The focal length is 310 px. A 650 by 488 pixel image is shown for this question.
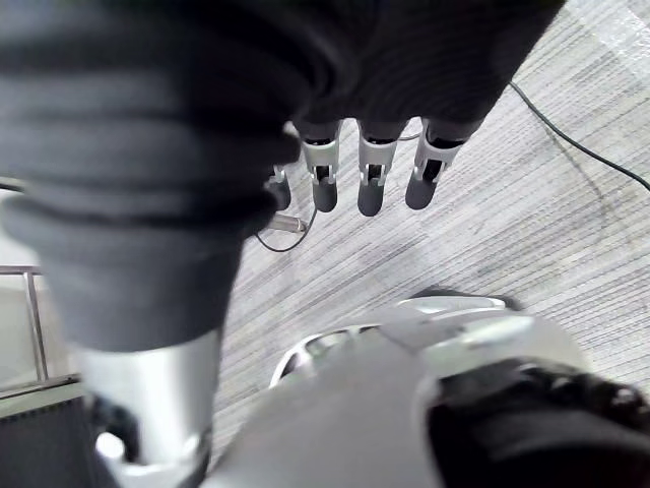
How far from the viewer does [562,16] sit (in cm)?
49.7

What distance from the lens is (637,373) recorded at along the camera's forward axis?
1.429 feet

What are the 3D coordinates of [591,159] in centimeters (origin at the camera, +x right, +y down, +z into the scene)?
(42.8, -15.1, 47.6)

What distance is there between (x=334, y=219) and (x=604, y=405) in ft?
1.913

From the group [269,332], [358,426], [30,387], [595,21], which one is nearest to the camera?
[358,426]

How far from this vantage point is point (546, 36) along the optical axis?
50.8cm

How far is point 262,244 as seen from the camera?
77.2cm

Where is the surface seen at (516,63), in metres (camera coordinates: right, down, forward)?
(0.047, -0.046, 0.073)

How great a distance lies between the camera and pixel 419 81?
0.073 metres

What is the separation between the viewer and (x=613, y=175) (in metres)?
0.463

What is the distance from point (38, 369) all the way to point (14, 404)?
0.390 feet

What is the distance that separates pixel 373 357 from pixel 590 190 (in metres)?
0.546

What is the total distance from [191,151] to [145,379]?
46mm

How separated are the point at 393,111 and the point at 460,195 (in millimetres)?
541

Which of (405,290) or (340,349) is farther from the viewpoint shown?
(405,290)

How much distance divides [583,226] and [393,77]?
1.866ft

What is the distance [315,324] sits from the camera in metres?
0.693

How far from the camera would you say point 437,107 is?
0.082 metres

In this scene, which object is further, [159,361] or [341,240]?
[341,240]

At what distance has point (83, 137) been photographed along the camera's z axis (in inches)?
1.72

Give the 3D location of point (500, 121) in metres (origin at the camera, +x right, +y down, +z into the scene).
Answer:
(0.322, -0.236, 0.540)

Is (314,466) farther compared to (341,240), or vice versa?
(341,240)

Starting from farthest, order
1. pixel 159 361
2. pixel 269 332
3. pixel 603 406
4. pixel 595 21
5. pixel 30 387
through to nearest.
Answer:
1. pixel 30 387
2. pixel 269 332
3. pixel 595 21
4. pixel 603 406
5. pixel 159 361
